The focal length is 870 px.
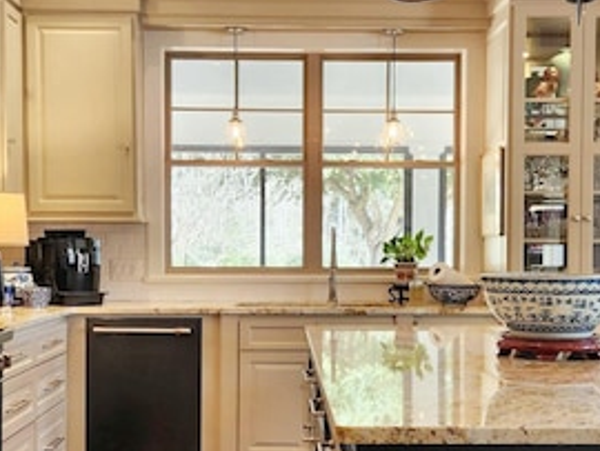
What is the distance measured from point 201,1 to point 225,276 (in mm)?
1604

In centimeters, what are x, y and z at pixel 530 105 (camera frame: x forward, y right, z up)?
(477, 124, 64)

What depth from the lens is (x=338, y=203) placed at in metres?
5.29

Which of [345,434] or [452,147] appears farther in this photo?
[452,147]

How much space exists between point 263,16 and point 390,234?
148cm

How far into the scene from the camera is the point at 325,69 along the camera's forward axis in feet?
17.5

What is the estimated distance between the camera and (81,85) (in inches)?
189

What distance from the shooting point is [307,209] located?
528 centimetres

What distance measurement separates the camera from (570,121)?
472cm

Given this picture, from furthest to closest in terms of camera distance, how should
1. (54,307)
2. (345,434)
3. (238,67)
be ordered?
(238,67)
(54,307)
(345,434)

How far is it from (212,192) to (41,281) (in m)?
1.14

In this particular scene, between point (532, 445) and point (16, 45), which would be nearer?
point (532, 445)

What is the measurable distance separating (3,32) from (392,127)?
2185 mm

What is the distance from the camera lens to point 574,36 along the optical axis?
4.70m

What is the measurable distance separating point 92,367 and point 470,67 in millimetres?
2772

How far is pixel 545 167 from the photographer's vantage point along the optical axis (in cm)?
475

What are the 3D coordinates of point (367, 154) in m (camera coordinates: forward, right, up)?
(5.32, 0.41, 0.42)

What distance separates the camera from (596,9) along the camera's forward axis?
188 inches

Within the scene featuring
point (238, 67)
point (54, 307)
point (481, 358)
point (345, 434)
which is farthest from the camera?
point (238, 67)

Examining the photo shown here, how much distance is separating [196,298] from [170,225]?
474 millimetres

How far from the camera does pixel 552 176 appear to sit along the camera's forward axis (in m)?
4.74

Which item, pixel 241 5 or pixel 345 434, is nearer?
pixel 345 434

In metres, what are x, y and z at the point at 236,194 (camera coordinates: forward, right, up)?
(5.30, -0.38, 0.18)
